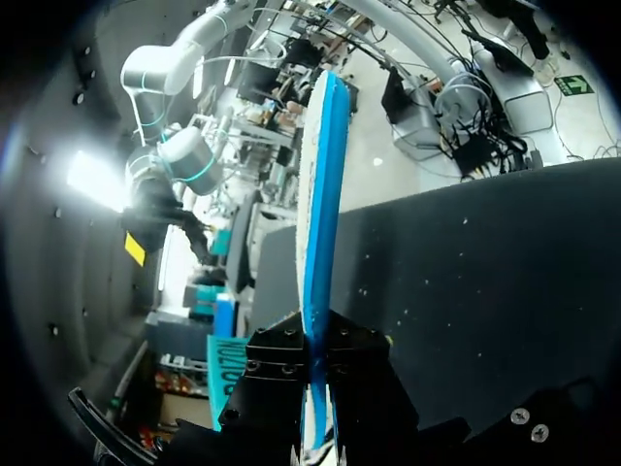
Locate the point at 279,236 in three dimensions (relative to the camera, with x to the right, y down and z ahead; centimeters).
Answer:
(-10.0, -0.7, 57.3)

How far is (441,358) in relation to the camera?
0.13 m

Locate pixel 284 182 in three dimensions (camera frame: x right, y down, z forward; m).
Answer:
(-0.495, -0.919, 3.207)

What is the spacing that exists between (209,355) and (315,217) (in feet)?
1.98

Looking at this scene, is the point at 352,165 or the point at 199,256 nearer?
the point at 199,256

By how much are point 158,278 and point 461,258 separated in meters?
6.38

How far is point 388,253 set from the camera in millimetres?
218

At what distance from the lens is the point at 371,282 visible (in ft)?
0.76

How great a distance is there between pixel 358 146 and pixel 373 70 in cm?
108.8

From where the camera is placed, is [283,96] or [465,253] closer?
[465,253]

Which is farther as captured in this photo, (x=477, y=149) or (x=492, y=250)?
(x=477, y=149)

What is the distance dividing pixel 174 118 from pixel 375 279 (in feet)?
19.29

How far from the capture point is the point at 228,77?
4530 millimetres

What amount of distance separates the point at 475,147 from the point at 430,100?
0.29 meters

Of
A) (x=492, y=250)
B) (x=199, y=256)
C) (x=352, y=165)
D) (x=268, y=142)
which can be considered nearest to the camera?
(x=492, y=250)

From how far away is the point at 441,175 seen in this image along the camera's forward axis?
2.662ft

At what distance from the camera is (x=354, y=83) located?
1.96 metres

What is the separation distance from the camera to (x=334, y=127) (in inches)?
2.44

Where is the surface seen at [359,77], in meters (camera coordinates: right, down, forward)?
(0.535, -1.970, 1.888)

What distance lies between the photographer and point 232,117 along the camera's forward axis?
1.56 m

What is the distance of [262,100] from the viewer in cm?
190.1

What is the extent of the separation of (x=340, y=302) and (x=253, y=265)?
3.708 feet

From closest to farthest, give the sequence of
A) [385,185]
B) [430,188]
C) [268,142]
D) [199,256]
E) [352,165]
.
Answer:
[199,256], [430,188], [385,185], [352,165], [268,142]
